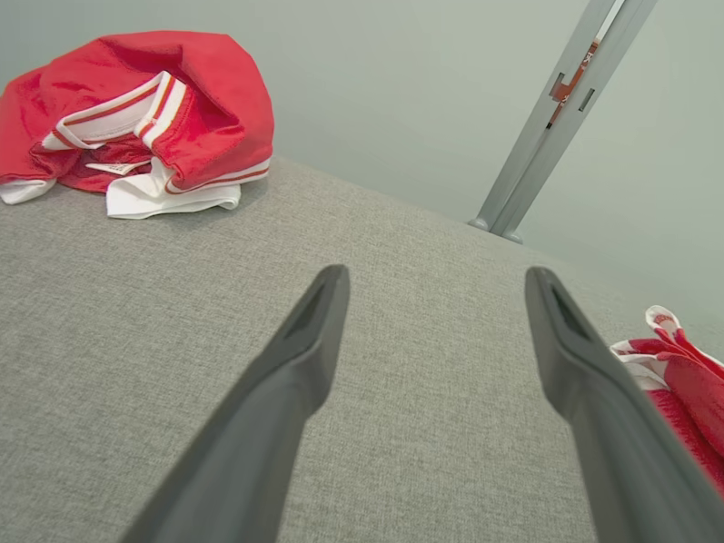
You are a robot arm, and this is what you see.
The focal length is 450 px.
Prompt: In terms of depth, which comes first from the camera: the garment at pixel (713, 399) or pixel (556, 140)? Tell me briefly.
Response: Looks like the garment at pixel (713, 399).

Prompt: In terms of depth, which comes first from the camera: pixel (694, 24) or pixel (303, 216)? Tell me briefly.
Response: Looks like pixel (303, 216).

Prompt: In terms of depth, which comes first from the camera: pixel (342, 54) or pixel (404, 394)? Tell me briefly.
Response: Looks like pixel (404, 394).

